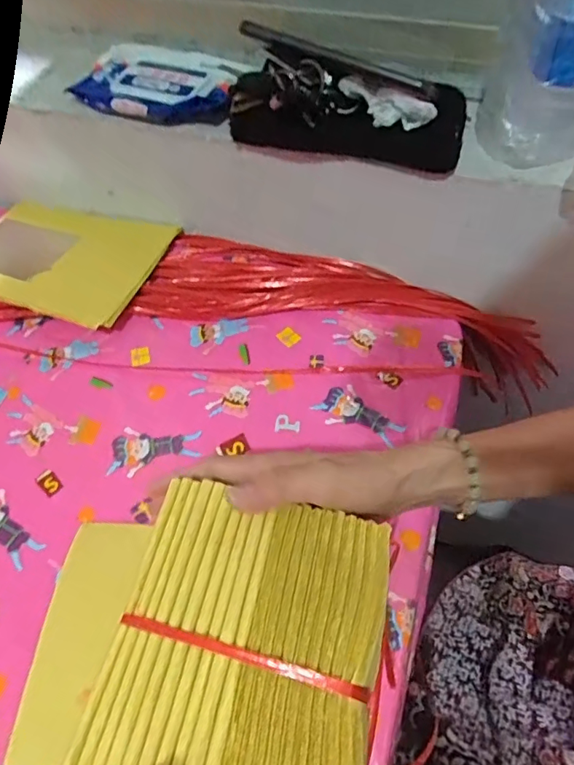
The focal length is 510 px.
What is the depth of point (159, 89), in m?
0.493
